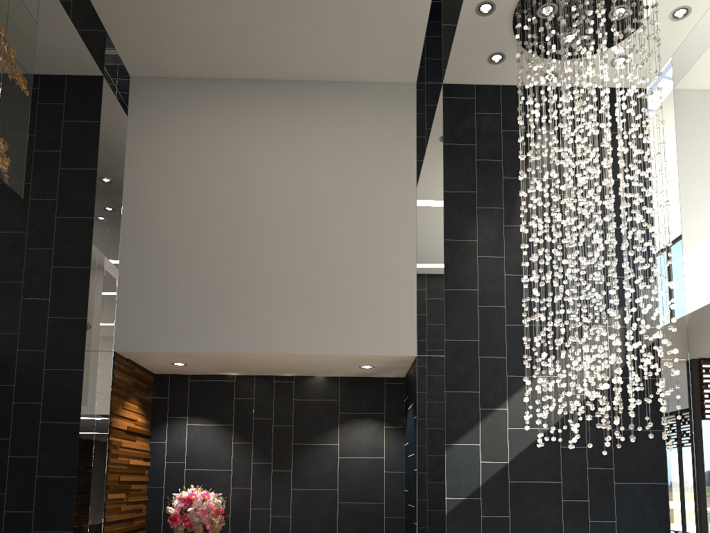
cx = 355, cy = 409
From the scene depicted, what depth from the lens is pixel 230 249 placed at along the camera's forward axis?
6472 millimetres

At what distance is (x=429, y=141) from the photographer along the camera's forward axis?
21.9 ft

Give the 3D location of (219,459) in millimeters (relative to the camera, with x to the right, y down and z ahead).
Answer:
(-1695, 610, 7477)

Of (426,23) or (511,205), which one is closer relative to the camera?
(426,23)

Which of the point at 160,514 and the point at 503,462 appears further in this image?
the point at 160,514

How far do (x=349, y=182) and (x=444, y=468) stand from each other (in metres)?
3.29

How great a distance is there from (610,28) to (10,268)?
663 cm

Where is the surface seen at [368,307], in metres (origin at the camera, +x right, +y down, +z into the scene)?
(0.15, -1.10, 6.42)

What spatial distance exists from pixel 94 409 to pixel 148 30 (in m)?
3.86

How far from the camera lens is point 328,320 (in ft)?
21.0

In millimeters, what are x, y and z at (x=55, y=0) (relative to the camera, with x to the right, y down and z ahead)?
(-2832, -3867, 5646)

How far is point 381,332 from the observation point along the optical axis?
6.39 metres

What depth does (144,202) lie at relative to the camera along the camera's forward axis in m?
6.52

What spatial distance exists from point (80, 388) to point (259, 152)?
3.21m

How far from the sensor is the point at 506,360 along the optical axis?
6382mm

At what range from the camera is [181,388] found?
24.9 ft

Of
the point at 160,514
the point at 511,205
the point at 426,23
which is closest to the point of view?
the point at 426,23

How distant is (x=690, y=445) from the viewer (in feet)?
20.7

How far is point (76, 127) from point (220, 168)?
1.66m

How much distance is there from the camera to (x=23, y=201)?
21.3 ft

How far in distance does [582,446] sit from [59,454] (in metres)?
5.43

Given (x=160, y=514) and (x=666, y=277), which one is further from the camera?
(x=160, y=514)

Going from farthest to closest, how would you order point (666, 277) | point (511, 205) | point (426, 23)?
point (511, 205) > point (426, 23) > point (666, 277)
